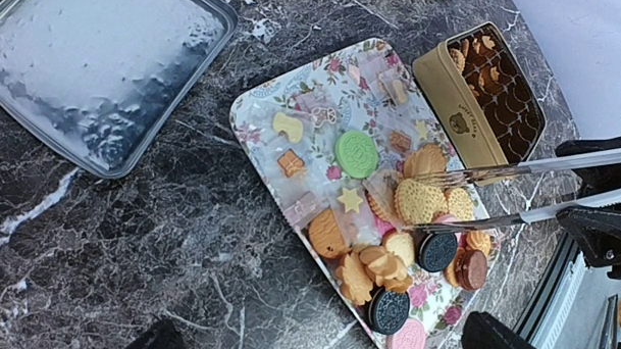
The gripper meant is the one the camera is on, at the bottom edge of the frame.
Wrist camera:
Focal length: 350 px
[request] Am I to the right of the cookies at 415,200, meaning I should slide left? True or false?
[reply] False
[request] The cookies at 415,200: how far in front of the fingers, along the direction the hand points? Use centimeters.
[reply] 20 centimeters forward.
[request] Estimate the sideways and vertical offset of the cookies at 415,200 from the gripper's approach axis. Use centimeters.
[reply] 8 centimeters right, 7 centimeters down.
